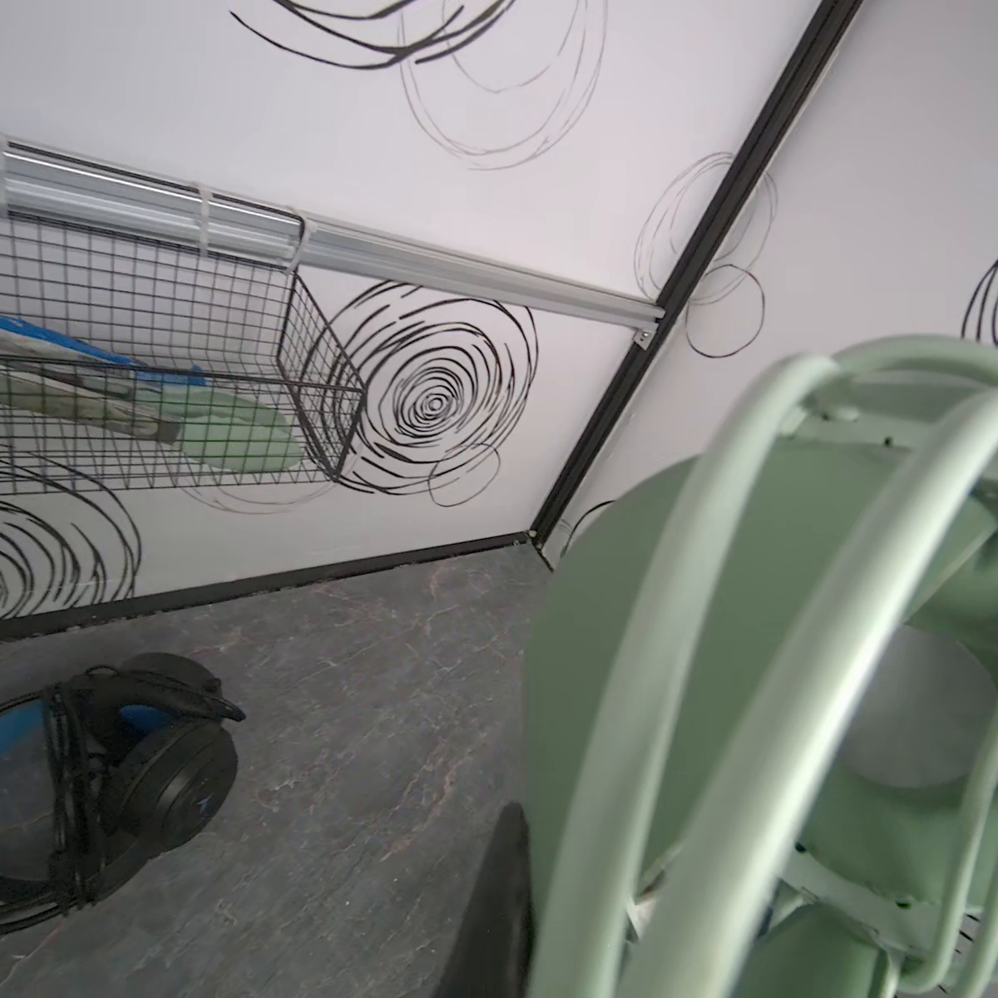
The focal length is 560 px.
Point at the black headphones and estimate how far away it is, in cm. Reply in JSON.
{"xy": [139, 792], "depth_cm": 42.4}
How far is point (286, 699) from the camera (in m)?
0.61
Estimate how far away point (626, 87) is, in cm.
56.3
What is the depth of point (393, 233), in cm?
53.0
